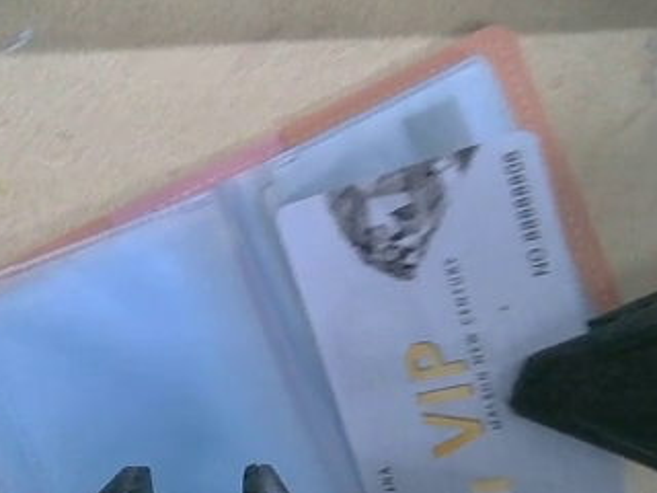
Query: Is the pale VIP card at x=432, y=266 found on the right side of the jaws from the camera's view? True or false?
Result: True
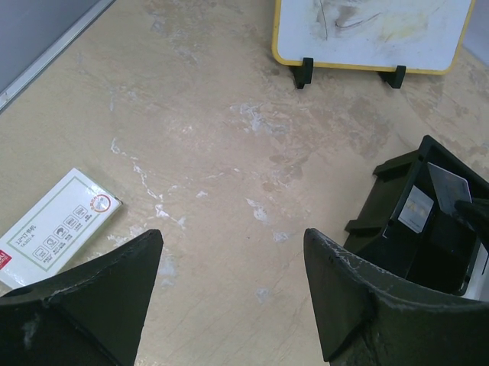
Query: Is the white printed box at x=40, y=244 found on the right side of the jaws from the camera's view? True or false?
Result: False
